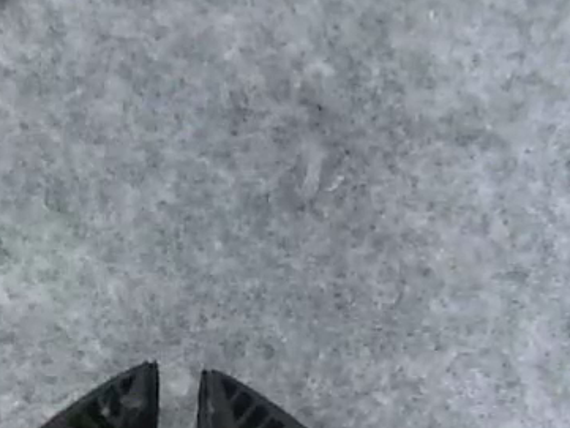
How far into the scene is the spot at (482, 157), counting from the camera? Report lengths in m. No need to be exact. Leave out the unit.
0.16

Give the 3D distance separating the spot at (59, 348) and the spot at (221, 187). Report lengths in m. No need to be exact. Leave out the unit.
0.04

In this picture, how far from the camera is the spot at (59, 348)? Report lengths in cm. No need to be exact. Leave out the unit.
13

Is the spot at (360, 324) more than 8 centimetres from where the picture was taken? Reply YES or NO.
YES

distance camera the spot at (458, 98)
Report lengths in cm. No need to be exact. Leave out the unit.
16

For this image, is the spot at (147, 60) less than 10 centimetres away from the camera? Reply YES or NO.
NO

